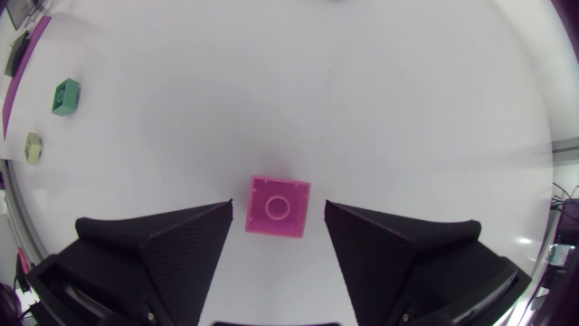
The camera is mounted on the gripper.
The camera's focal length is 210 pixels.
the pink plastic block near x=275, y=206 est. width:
0.031 m
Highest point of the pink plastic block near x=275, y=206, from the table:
0.021 m
